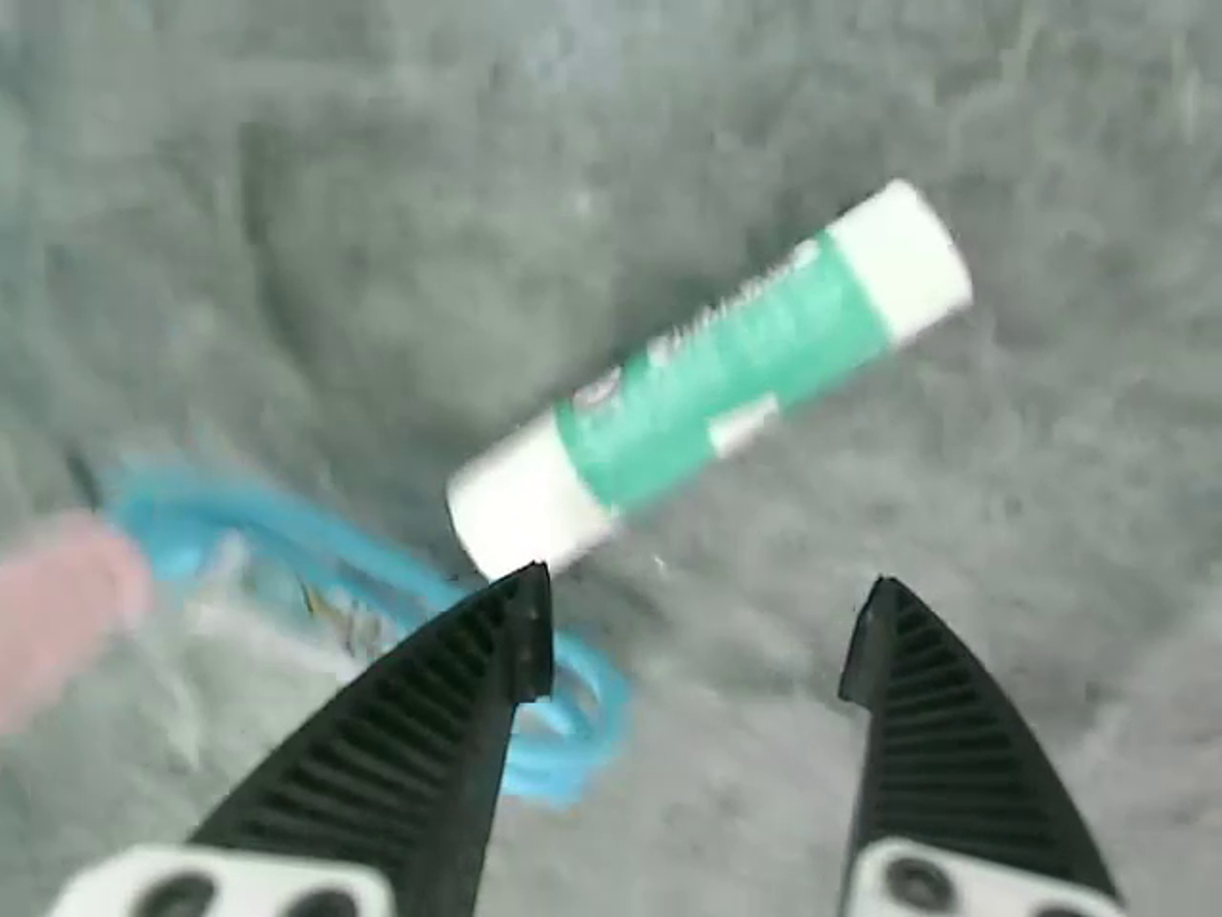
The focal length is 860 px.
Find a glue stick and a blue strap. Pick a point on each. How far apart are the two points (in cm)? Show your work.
Glue stick: at (881, 276), depth ≈ 12.3 cm
Blue strap: at (176, 511), depth ≈ 14.5 cm
Offset across the image ≈ 11.7 cm
Depth offset = 14.5 - 12.3 = 2.2 cm
Straight-line distance = sqrt(offset across the image^2 + depth offset^2) = sqrt(11.7^2 + 2.2^2) = 11.9 cm
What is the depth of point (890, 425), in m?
0.144
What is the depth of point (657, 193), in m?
0.131
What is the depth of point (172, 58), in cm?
12.6
